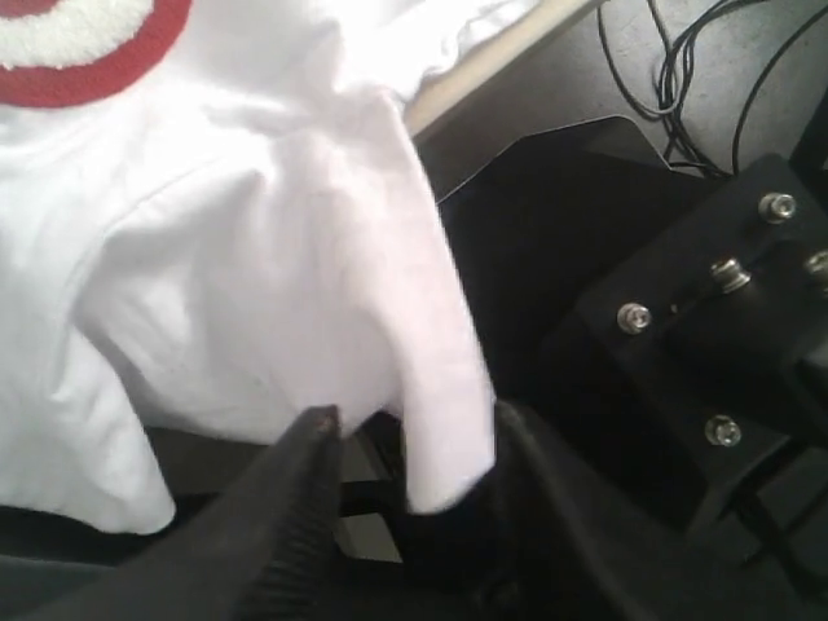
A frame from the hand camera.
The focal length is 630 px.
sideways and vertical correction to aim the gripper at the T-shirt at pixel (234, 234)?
Left 57 mm / up 15 mm

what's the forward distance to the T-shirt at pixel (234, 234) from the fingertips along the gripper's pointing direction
Approx. 92 mm

